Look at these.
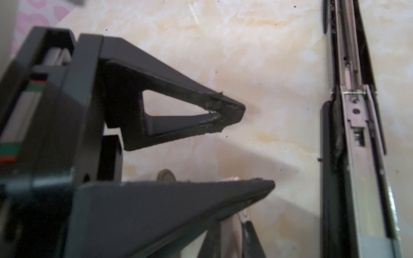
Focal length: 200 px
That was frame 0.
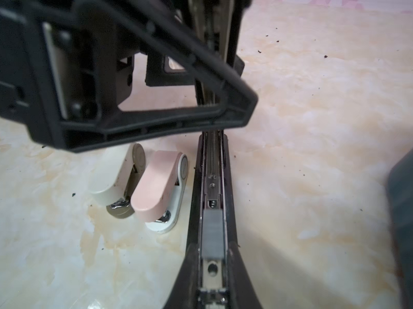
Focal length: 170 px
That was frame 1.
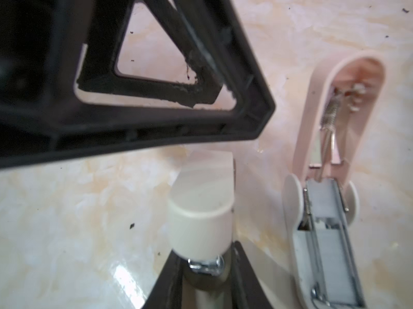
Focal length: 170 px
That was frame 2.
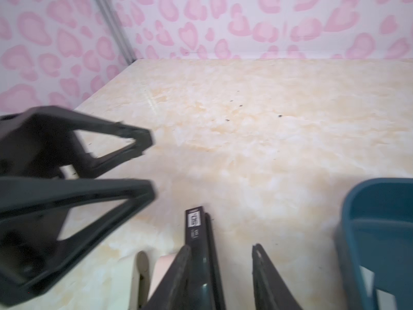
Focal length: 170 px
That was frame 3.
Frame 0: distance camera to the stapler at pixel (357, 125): 0.102 m
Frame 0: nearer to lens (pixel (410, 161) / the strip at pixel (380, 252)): the strip at pixel (380, 252)
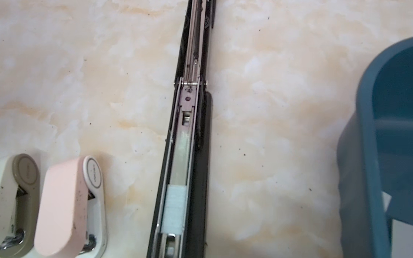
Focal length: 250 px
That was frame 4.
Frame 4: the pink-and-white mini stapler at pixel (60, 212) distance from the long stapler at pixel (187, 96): 0.106 m
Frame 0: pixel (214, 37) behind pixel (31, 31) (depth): 0.137 m
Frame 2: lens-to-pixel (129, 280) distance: 0.098 m
